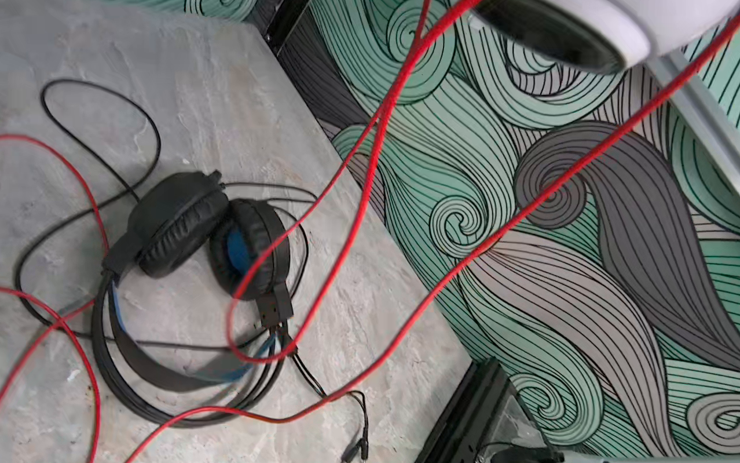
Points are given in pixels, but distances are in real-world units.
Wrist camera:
Input: Based on this photo, what's the distance between the spot at pixel (403,95) and the spot at pixel (491,269)?
Output: 33.0 cm or so.
Input: What's the distance to the spot at pixel (448,40) from the camera position?
Output: The camera is 68.8 cm from the spot at pixel (448,40).
Input: Quick one: depth of the spot at pixel (441,115)?
Output: Looks like 71.9 cm.
Input: What's the z-distance of the spot at pixel (491,269) from the camera?
Output: The depth is 73.6 cm.
Input: What's the camera depth reading for the spot at pixel (108,379)?
Output: I'd say 28.7 cm.
